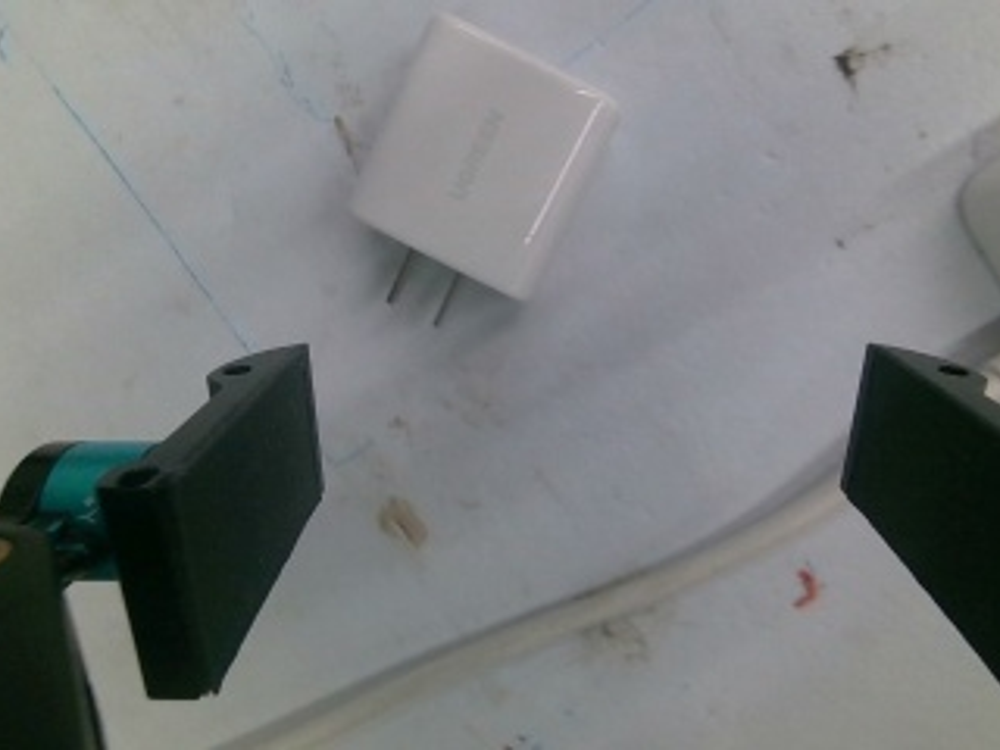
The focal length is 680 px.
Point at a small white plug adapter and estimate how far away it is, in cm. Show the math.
Position in the image: (485, 151)
Opposite edges: (431, 257), (532, 56)
Span in the image = sqrt((532 - 431)**2 + (257 - 56)**2) = 225 px
Real span ~ 4.8 cm
Distance from the camera = focal length * real span / span in the image = 680 * 4.8 / 225 = 14.5 cm
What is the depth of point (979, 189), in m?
0.159
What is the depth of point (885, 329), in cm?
17.3
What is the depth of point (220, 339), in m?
0.185
